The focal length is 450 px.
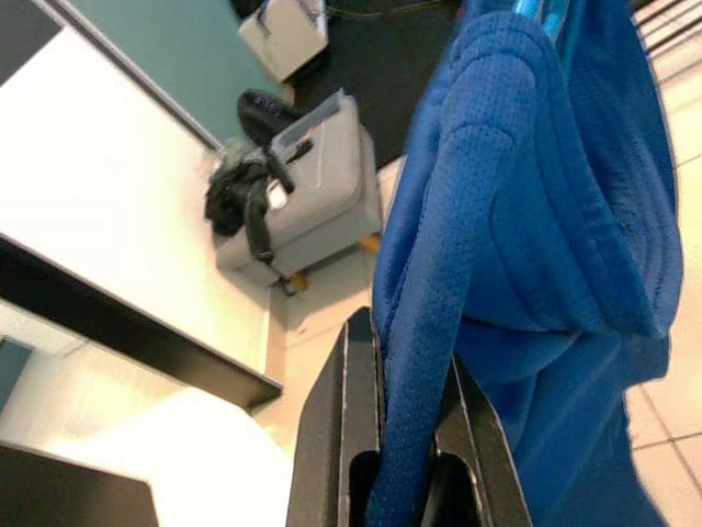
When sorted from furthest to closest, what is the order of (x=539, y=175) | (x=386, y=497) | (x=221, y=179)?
(x=221, y=179), (x=539, y=175), (x=386, y=497)

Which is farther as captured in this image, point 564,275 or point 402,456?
point 564,275

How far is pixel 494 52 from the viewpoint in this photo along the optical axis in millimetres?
78

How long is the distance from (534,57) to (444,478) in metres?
0.071

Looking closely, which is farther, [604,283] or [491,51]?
[604,283]

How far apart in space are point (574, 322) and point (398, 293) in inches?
1.92

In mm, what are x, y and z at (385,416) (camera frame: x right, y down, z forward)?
(5, 25, 71)

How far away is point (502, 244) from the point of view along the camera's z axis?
96mm

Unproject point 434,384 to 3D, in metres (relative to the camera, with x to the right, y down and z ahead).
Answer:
(0.013, 0.019, 0.069)

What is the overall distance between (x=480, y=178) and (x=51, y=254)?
1.015 metres

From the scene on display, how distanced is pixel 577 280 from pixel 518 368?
0.027 metres

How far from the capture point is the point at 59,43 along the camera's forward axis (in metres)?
1.130

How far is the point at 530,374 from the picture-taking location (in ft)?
0.380

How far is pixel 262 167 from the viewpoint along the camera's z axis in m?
1.260

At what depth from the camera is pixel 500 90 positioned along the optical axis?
7.4 cm

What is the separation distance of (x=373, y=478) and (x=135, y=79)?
1513 millimetres

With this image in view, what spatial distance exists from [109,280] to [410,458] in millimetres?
1032

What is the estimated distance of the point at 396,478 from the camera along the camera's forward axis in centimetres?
6.6

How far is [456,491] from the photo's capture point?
6.4 centimetres

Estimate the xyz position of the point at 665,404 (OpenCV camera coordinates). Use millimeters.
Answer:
(548, 250, 776)

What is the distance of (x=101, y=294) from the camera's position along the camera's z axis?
3.023 ft

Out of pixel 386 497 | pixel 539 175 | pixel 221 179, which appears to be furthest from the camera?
pixel 221 179

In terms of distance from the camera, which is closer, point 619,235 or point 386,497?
point 386,497
